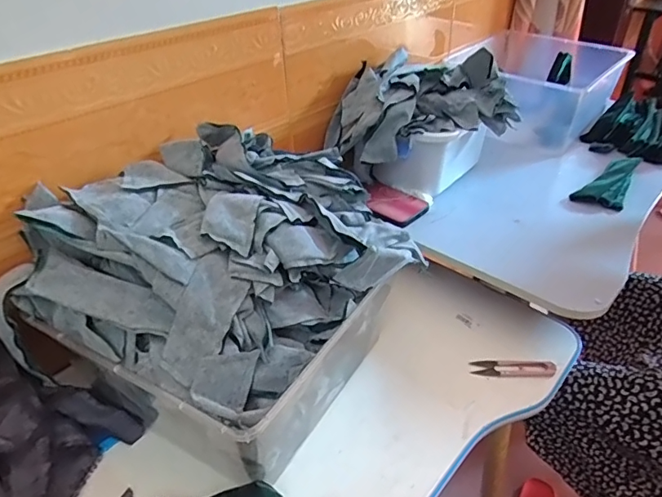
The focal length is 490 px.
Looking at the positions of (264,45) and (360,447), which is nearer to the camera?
(360,447)

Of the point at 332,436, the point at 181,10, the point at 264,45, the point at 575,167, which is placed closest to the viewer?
the point at 332,436

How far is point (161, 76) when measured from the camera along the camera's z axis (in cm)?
60.2

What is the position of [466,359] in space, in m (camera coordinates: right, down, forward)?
(0.175, 0.143, 0.624)

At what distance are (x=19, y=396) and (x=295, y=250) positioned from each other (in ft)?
1.081

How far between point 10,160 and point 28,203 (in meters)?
0.045

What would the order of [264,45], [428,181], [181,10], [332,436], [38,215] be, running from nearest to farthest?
[38,215] < [332,436] < [264,45] < [428,181] < [181,10]

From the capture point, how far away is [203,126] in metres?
0.631

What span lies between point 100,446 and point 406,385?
343 mm

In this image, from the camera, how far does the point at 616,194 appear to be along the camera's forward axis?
845 millimetres

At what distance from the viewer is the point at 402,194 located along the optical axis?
32.21 inches

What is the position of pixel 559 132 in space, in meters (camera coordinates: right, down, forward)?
(0.461, -0.234, 0.962)

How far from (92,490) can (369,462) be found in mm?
278

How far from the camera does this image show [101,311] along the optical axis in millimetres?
472

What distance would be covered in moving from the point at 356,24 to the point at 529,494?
105.6 centimetres

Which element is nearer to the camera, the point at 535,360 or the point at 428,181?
the point at 535,360

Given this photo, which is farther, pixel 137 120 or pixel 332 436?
pixel 137 120

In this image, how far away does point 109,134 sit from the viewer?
584 millimetres

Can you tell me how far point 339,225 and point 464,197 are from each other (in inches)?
14.01

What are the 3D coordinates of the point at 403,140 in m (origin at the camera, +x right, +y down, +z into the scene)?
(0.113, -0.167, 0.752)

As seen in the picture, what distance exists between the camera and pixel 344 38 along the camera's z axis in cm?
80.5

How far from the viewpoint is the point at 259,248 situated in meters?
0.489

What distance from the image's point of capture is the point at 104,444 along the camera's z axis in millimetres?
546
